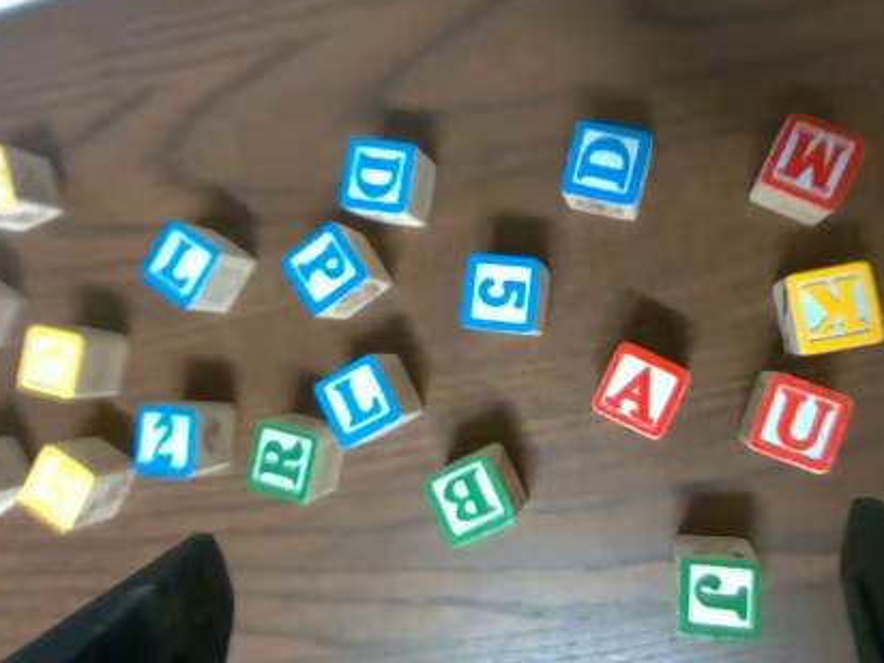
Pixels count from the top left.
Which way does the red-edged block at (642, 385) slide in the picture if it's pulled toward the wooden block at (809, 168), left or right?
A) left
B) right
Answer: B) right
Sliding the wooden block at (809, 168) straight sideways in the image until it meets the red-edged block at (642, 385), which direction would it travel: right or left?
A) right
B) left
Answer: B) left
